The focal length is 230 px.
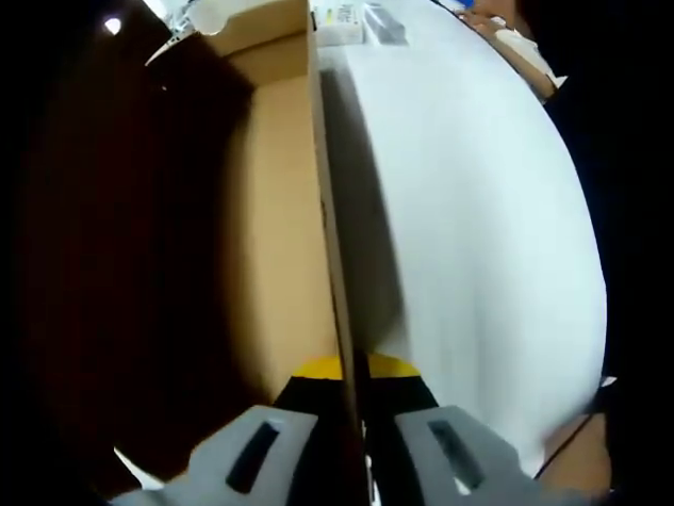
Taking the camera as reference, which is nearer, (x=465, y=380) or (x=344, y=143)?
(x=465, y=380)

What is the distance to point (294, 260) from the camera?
13.7 centimetres

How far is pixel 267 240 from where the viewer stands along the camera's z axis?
141 mm

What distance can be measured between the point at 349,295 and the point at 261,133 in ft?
0.47

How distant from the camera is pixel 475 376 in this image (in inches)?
4.44

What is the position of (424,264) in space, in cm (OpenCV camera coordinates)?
(5.3, 0.7, 12.9)

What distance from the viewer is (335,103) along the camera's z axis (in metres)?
0.15

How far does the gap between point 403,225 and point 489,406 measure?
15.0cm

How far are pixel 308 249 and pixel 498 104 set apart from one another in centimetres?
22.9

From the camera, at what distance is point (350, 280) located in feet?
0.43

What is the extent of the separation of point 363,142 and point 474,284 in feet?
0.41

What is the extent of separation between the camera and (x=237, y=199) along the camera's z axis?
5.91 inches

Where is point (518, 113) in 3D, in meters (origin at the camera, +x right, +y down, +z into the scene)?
(0.182, -0.146, 0.138)

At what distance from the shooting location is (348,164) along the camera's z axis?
0.471ft

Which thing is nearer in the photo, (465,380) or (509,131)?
(465,380)

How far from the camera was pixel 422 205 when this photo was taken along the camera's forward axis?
0.440 ft

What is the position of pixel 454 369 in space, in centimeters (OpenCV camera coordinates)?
(7.4, 7.5, 11.6)

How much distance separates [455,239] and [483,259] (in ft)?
0.08

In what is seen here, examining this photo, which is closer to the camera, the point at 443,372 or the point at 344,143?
the point at 443,372

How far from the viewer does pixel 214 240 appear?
149 millimetres

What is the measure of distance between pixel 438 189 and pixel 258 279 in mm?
133
